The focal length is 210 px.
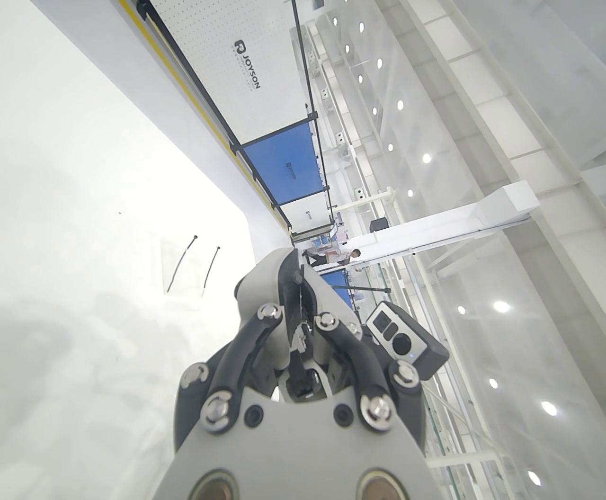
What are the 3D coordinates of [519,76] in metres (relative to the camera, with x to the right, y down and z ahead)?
(2.847, -2.318, 2.719)

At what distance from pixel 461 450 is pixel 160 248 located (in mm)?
5989

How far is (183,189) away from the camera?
403 mm

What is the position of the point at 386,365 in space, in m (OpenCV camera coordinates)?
(0.030, 0.037, 0.071)

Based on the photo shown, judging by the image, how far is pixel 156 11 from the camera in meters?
1.29

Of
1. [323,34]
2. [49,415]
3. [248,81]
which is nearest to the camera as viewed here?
[49,415]

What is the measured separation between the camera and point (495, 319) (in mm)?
3285

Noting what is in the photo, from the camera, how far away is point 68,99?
0.791 feet

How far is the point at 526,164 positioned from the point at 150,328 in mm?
4000

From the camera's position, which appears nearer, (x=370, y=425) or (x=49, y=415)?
(x=370, y=425)

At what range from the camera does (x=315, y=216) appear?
3.07 m

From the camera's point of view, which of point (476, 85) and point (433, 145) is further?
point (433, 145)

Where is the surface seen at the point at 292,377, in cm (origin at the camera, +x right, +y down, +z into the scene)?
(-0.5, 10.0, 17.4)

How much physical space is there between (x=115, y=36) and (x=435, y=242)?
3.41 metres

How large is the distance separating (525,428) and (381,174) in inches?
200.15

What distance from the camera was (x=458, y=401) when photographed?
399.2 centimetres

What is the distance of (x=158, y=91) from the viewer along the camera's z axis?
1.25 m

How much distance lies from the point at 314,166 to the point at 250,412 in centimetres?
253.4

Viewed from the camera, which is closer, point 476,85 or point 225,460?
point 225,460

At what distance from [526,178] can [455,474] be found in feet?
16.50

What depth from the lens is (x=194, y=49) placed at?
1452 millimetres

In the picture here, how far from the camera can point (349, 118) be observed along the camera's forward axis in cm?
537.0

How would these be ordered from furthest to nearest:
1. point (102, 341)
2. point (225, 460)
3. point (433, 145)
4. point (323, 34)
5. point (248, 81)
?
point (323, 34) → point (433, 145) → point (248, 81) → point (102, 341) → point (225, 460)
